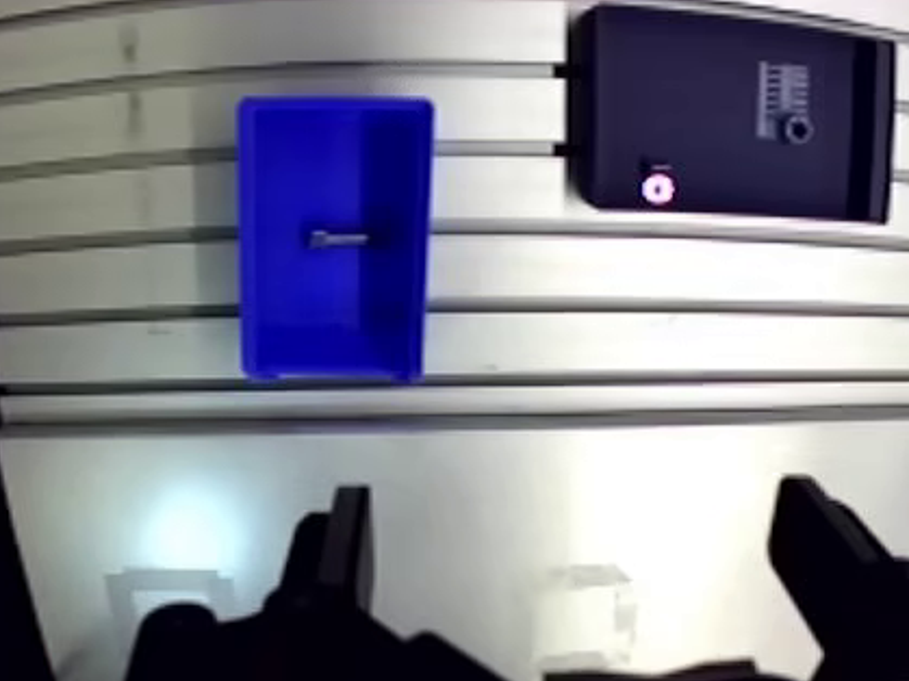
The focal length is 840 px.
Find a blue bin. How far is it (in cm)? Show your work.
Pixel: (335, 155)
Edge pixels: (239, 238), (428, 238)
Size in pixels = 428 - 239 = 189 px
Actual size ≈ 10.1 cm
Distance = focal length × actual size / size in pixels = 840 × 10.1 / 189 = 44.9 cm
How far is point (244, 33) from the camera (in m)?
0.458
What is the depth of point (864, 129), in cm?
47.4
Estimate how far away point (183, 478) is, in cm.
54.8
